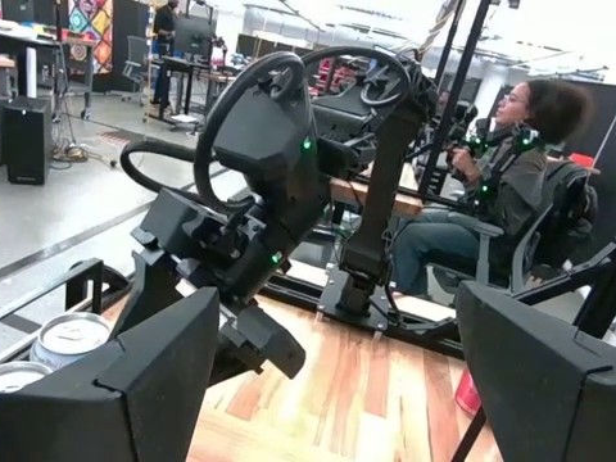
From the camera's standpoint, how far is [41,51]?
3.69 metres

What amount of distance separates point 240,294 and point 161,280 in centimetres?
7.2

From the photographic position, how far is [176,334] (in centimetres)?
7.7

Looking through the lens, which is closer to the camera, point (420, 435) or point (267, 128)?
point (267, 128)

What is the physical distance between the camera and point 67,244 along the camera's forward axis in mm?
2489

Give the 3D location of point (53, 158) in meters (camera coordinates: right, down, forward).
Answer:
(-2.360, -0.672, 3.739)

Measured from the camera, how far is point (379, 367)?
0.66 meters

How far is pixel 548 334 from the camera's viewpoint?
0.08 m

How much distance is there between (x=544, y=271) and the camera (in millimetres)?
1954

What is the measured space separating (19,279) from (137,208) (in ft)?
4.08

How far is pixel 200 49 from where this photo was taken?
5.11m

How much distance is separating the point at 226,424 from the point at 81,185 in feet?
11.43

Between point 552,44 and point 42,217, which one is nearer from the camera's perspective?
point 42,217

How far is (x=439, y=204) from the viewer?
1.88 meters

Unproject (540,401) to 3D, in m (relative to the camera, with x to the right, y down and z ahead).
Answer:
(0.041, 0.030, 0.075)

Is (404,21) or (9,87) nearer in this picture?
(9,87)

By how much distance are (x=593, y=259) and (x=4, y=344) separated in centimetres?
200.0

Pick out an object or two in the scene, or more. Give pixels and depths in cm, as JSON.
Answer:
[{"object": "person", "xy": [522, 195], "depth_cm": 173.2}]
